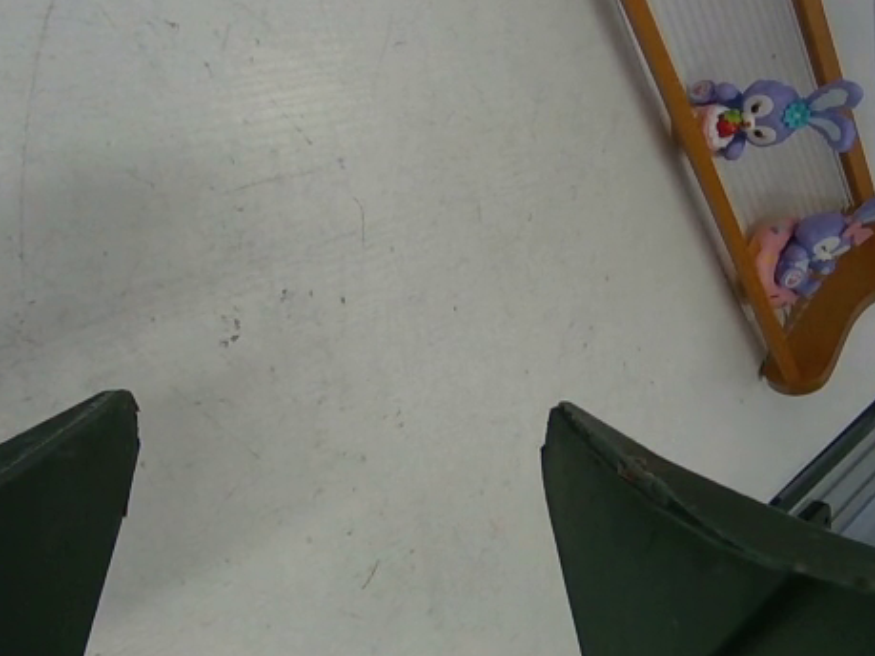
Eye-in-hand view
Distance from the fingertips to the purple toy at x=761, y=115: 372 mm.
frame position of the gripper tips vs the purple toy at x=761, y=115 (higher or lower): Lower.
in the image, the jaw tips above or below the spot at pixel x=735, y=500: Above.
